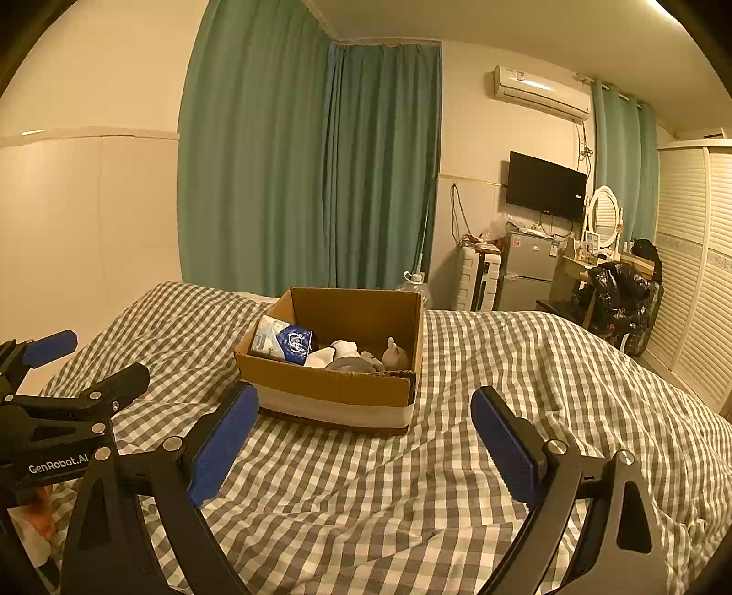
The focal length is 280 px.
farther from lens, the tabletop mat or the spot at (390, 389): no tabletop mat in view
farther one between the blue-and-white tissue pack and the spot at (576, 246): the spot at (576, 246)
